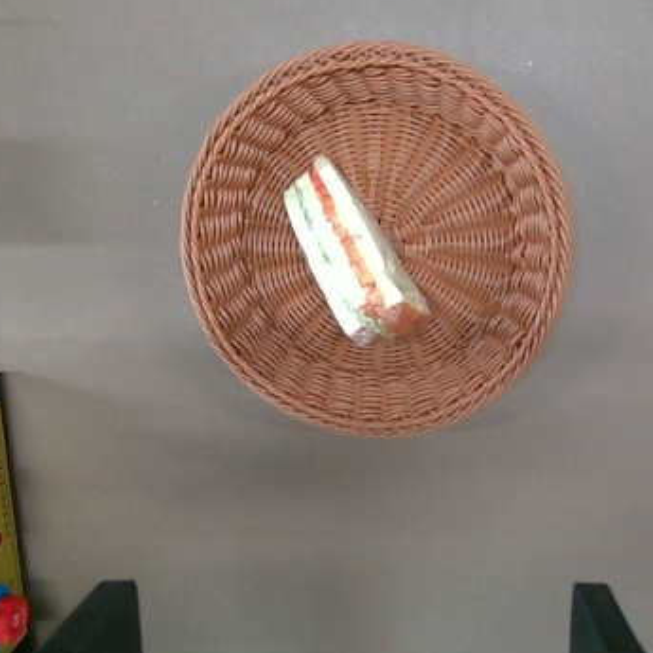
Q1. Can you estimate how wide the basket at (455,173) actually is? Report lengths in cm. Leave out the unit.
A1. 29.2

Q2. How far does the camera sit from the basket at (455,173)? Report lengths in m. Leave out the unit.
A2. 0.578

